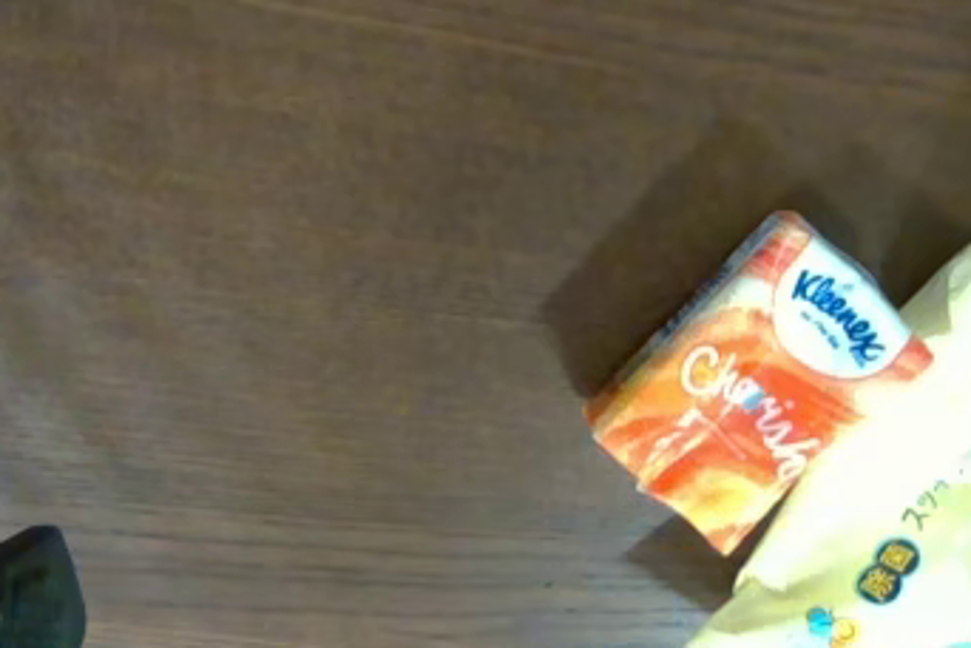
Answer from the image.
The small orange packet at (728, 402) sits 8.9 in from the camera.
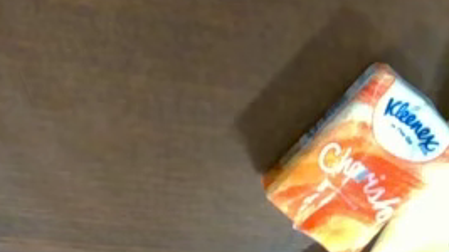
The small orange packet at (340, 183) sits 9.0 in from the camera.
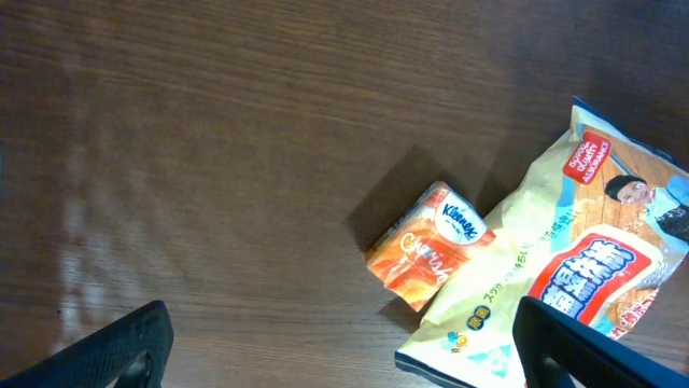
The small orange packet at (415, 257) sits 9.0 in from the camera.
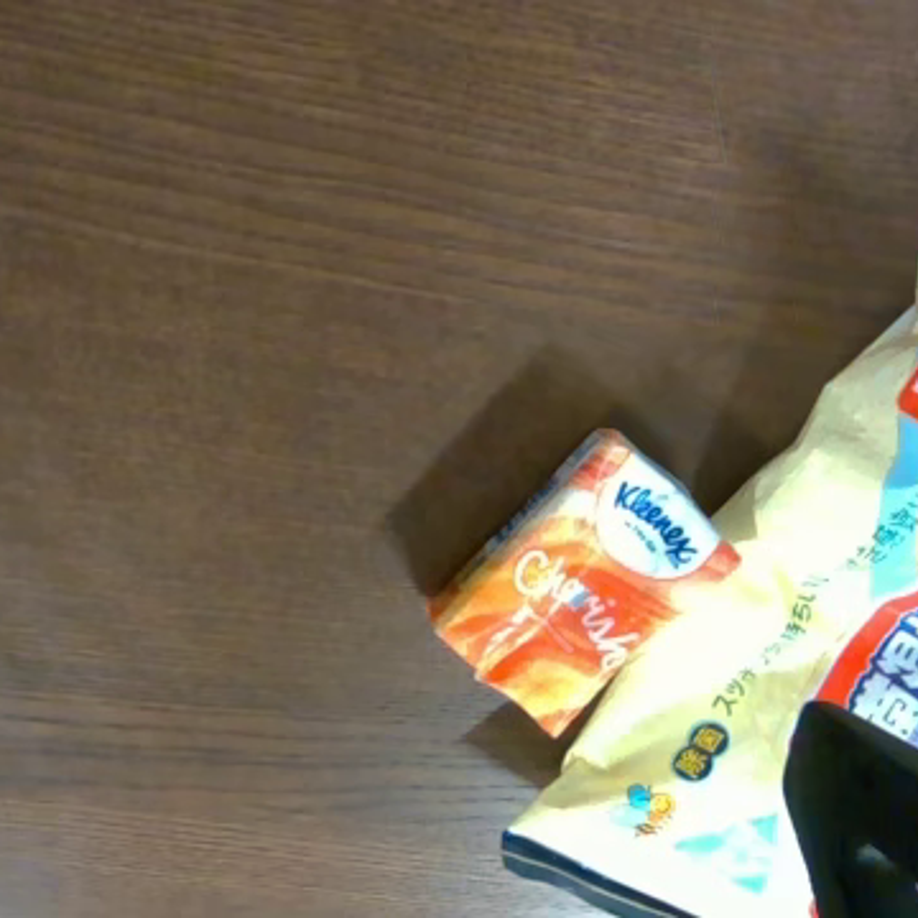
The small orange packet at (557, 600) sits 8.9 in from the camera.
